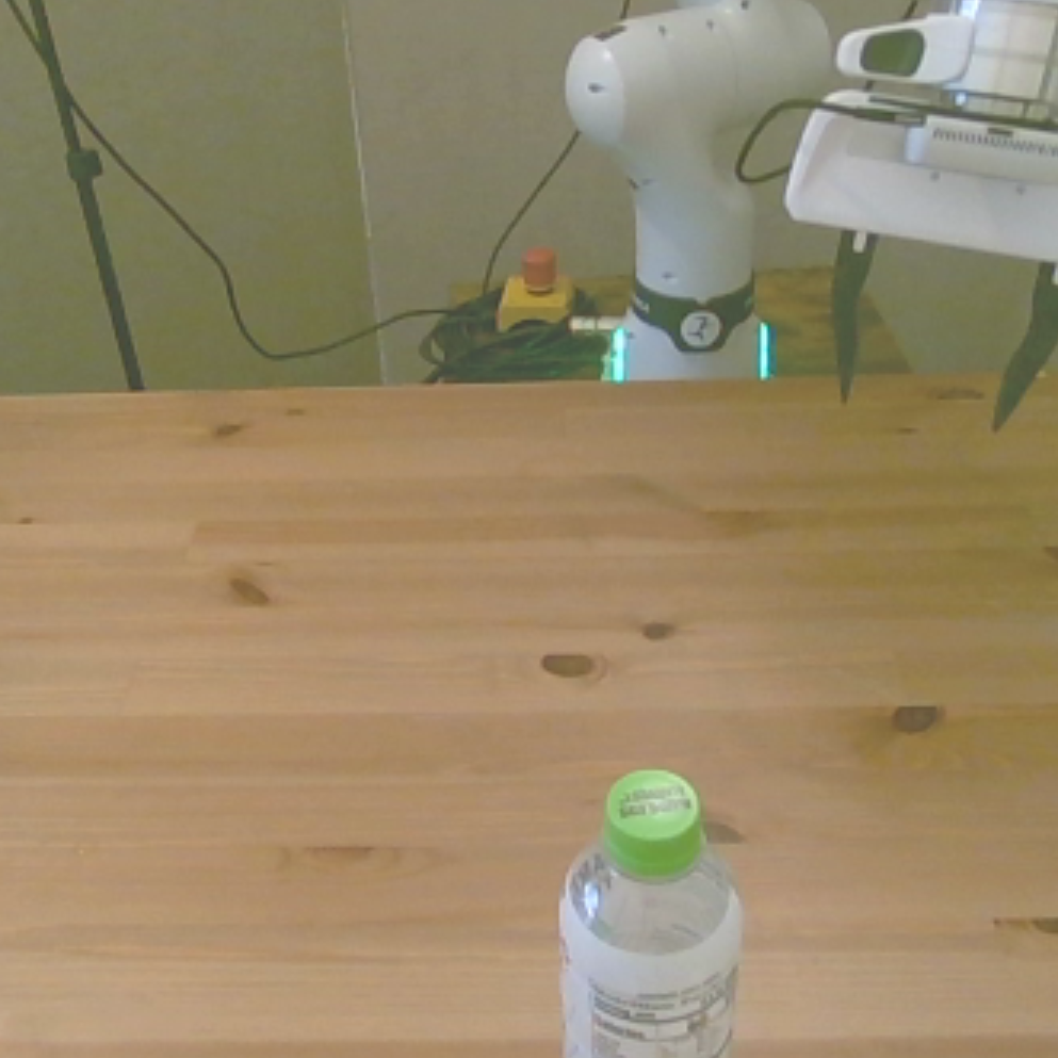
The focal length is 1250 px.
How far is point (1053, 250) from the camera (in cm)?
66.2
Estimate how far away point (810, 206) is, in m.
0.690
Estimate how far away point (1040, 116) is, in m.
0.647
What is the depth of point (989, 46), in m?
0.624
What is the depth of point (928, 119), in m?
0.660
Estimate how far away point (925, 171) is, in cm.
66.9
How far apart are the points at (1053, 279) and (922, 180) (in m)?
0.088
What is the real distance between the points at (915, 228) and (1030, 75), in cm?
9.4
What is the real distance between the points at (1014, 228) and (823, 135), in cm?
11.3
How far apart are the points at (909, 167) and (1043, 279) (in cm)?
9.4
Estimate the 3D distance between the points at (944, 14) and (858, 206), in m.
0.104
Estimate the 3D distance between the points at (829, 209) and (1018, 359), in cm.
13.3
